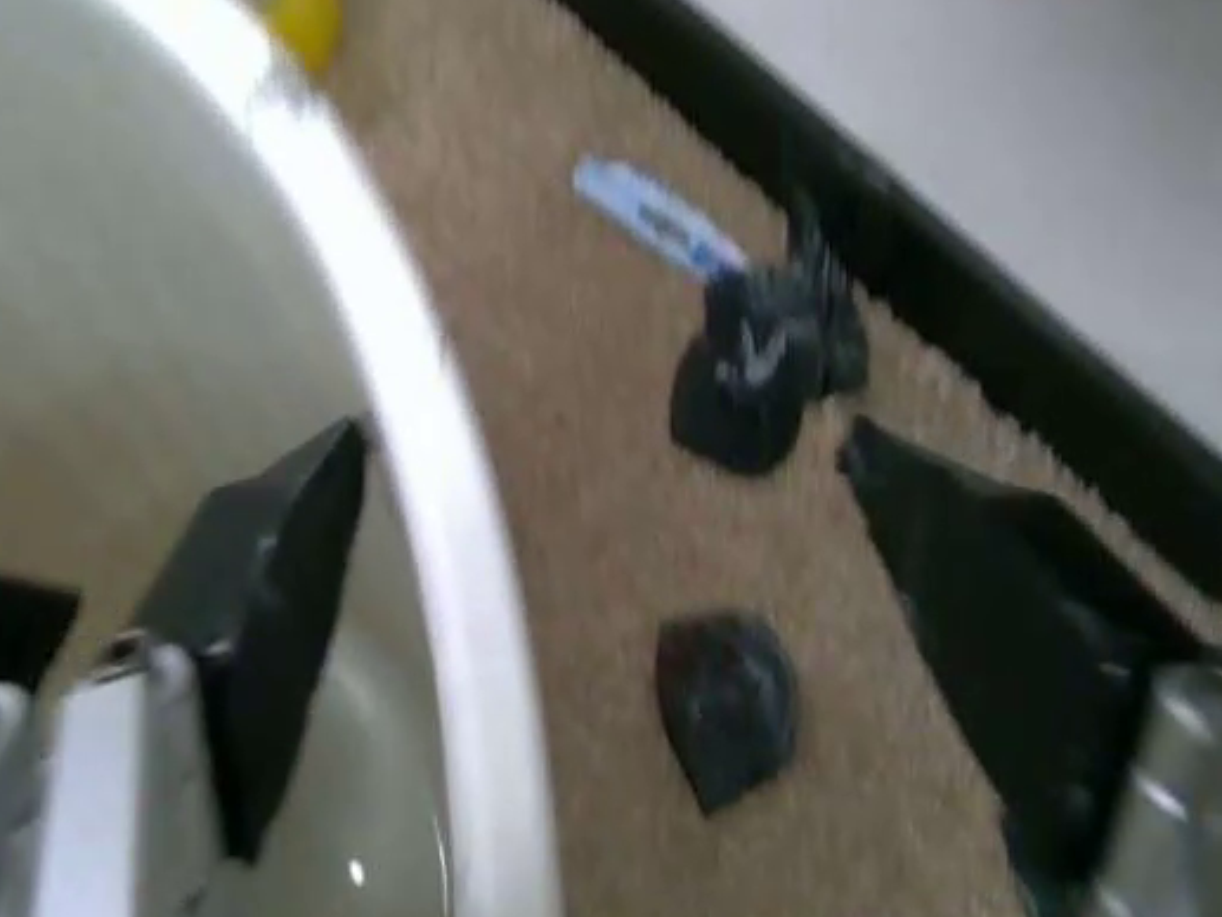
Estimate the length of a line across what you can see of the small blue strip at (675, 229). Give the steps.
Real span ≈ 9.3 cm
Opposite edges: (580, 163), (733, 270)
Span in pixels = sqrt((733 - 580)^2 + (270 - 163)^2) = 187 px
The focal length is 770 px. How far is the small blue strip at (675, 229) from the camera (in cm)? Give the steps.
Distance = focal length * real span / span in pixels = 770 * 9.3 / 187 = 38.3 cm
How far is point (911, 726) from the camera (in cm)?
32.7
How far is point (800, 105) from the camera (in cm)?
36.3
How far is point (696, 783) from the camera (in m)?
0.33
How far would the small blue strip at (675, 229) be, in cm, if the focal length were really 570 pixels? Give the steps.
Distance = focal length * real span / span in pixels = 570 * 9.3 / 187 = 28.3 cm
